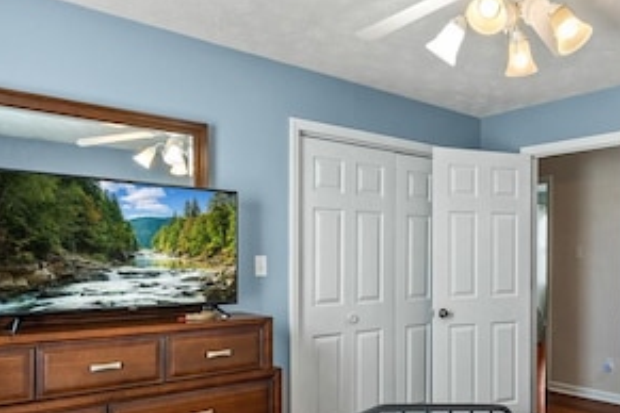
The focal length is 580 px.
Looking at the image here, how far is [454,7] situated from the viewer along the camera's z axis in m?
2.42

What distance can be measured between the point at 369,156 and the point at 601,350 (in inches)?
109

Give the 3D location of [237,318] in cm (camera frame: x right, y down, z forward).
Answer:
(-30, 51, 267)

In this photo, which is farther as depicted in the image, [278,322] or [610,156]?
[610,156]

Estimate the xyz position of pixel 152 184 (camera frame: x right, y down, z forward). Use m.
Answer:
(-0.64, -0.08, 2.72)

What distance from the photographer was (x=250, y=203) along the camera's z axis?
3182 mm

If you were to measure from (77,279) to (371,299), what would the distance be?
1.68m

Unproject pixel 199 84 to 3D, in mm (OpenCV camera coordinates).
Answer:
(-493, -577, 3079)

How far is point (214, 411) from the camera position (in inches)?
97.3

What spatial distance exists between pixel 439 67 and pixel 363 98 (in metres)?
0.60

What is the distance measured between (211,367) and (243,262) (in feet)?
2.39

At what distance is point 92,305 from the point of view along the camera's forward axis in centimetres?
253

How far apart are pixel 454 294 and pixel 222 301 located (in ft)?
4.87

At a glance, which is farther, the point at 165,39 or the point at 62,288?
the point at 165,39

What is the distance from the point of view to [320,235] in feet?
11.2

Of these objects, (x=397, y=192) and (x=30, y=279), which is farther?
(x=397, y=192)

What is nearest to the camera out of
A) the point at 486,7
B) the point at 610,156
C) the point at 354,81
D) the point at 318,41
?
the point at 486,7

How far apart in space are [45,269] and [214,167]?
0.93 metres

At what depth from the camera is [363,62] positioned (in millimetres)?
3218

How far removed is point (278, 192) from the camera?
128 inches

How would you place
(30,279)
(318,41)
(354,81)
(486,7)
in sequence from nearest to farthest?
(486,7) → (30,279) → (318,41) → (354,81)

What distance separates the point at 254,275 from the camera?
124 inches

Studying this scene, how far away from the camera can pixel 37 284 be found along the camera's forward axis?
95.7 inches
